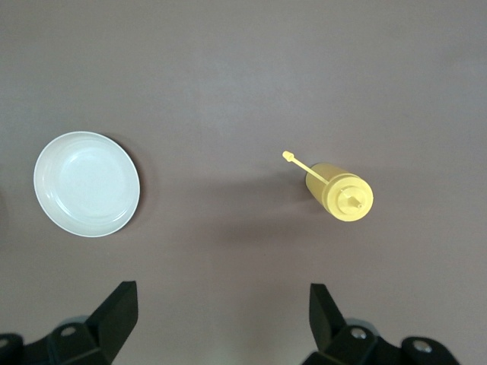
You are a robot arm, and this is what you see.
What is the yellow squeeze bottle at pixel [345, 195]'s position relative to the fingertips, in the tool frame?
A) right: 14 cm, then up: 2 cm, then forward: 22 cm
B) left: 14 cm, then up: 2 cm, then forward: 22 cm
A
